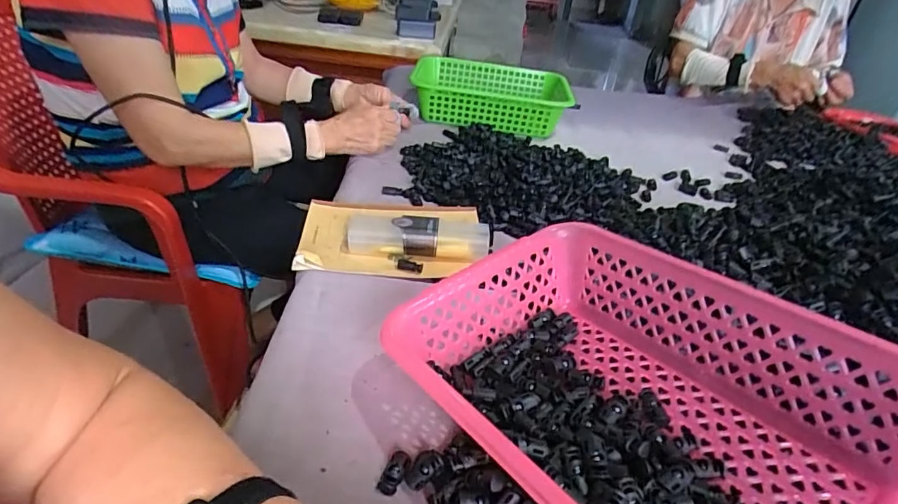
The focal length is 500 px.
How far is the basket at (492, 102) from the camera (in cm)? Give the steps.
Endpoints: (409, 79), (576, 103)
Real span ≈ 33.8 cm
Apparent span = √((576 − 409)² + (103 − 79)²) = 169 px
Depth = focal length × real span ÷ apparent span = 500 × 33.8 ÷ 169 = 100.0 cm
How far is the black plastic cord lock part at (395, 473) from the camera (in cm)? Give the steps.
Endpoints: (405, 451), (383, 495)
Real span ≈ 3.3 cm
Apparent span = √((405 − 383)² + (495 − 451)²) = 49 px
Depth = focal length × real span ÷ apparent span = 500 × 3.3 ÷ 49 = 33.7 cm
